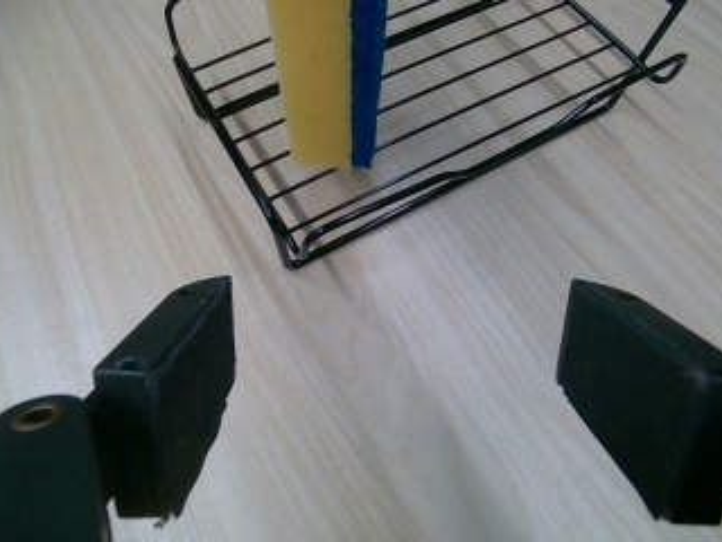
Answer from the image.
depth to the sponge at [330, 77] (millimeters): 164
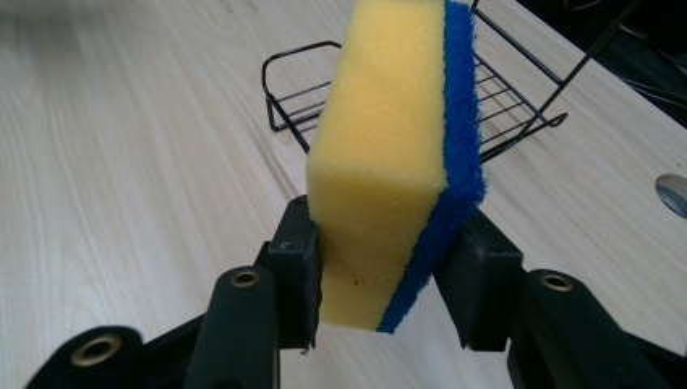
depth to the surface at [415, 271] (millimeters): 84
